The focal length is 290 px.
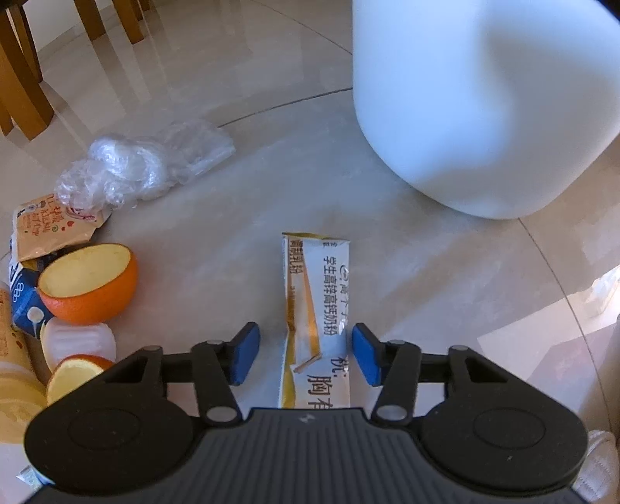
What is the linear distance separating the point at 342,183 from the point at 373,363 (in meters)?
0.141

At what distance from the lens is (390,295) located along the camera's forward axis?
17.3 cm

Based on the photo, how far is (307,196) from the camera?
0.201 metres

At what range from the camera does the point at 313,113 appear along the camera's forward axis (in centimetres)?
24.1

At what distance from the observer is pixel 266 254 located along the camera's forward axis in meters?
0.183

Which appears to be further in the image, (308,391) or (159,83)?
(159,83)

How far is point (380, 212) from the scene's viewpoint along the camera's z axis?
0.196 m

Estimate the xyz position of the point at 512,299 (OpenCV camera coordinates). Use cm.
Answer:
(14.8, 2.6, 16.9)

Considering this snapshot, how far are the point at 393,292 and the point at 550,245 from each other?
0.163 metres

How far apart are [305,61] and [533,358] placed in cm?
37.9

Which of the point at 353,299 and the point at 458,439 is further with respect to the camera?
the point at 353,299

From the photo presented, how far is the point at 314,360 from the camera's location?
0.142m

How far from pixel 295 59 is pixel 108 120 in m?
0.243

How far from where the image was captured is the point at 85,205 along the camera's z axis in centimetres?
17.1

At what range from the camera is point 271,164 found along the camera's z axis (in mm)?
214

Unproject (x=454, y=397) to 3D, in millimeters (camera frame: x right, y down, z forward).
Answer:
(38, 35, 63)

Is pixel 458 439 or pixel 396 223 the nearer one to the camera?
pixel 458 439

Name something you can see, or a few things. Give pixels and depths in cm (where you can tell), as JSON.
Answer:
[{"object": "white trash bin", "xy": [481, 105]}, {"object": "snack packet", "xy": [50, 229]}, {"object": "long white-and-yellow sachet wrapper", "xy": [318, 310], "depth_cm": 14.7}, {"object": "small white cup", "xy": [78, 343]}]
